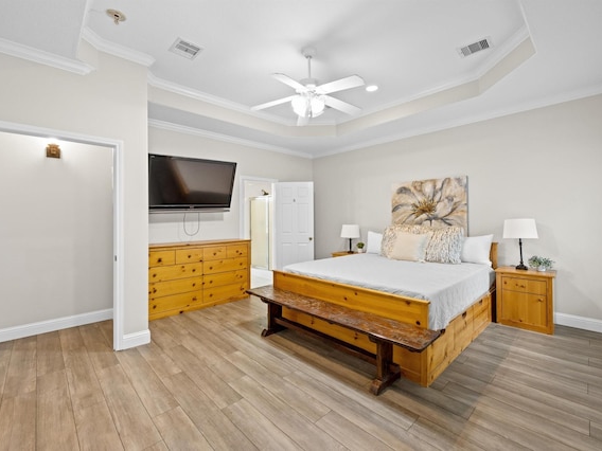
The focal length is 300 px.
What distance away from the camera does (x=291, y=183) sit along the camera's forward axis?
18.8ft

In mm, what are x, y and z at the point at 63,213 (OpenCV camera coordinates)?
(-2843, -145, 3624)

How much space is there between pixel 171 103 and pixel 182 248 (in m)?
1.88

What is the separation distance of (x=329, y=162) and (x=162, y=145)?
315 cm

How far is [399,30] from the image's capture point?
2637 millimetres

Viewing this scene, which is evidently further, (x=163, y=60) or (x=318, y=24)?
(x=163, y=60)

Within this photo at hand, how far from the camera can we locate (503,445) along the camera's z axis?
5.40 ft

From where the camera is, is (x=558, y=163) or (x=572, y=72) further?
(x=558, y=163)

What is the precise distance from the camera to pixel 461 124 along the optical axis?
13.9 ft

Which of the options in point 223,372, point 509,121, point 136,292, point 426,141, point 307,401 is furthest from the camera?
point 426,141

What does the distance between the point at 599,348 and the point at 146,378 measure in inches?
163

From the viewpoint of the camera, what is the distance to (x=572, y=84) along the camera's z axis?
10.2 ft

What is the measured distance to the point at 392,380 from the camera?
2284 millimetres

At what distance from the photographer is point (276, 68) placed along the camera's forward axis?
10.9 feet

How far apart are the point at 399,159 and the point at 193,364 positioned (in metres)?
4.21

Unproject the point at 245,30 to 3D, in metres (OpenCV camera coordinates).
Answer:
(-0.49, -1.75, 2.66)

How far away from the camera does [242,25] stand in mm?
2607

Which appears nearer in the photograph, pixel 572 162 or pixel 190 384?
pixel 190 384

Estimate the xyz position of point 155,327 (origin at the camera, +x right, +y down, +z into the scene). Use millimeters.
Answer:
(-1719, 1211, 3552)

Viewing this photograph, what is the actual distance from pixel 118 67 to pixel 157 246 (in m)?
2.09

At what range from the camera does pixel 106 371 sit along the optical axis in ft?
8.43

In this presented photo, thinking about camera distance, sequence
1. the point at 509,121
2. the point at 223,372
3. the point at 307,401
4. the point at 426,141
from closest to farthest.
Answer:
the point at 307,401 < the point at 223,372 < the point at 509,121 < the point at 426,141

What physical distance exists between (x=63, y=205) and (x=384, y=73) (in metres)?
4.12
